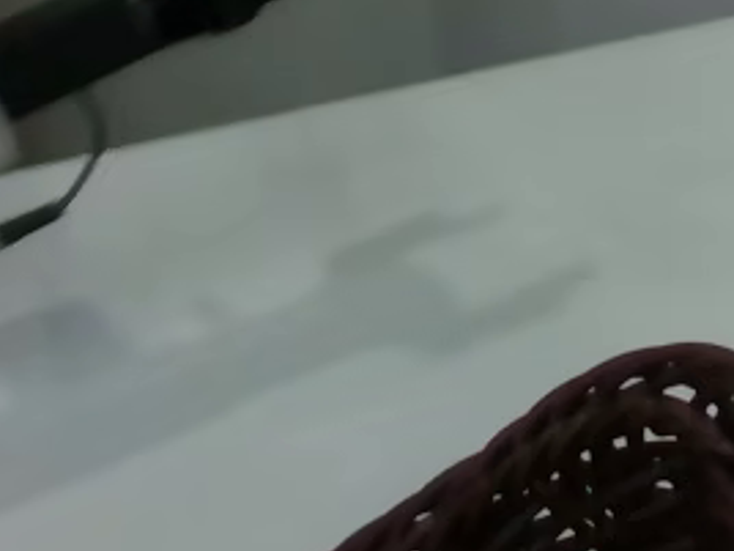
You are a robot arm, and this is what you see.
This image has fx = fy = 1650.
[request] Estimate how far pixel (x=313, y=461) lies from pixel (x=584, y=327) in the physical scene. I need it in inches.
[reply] About 5.2 in.
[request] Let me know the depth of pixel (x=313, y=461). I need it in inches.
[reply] About 24.8 in.
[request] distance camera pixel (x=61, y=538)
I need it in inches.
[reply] About 24.0 in.
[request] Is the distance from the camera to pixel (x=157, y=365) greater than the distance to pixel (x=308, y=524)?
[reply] Yep.
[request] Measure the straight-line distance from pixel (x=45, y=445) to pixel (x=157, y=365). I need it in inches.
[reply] About 2.3 in.
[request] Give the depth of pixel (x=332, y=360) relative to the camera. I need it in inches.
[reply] About 26.8 in.
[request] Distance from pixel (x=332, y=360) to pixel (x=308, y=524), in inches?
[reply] About 3.8 in.
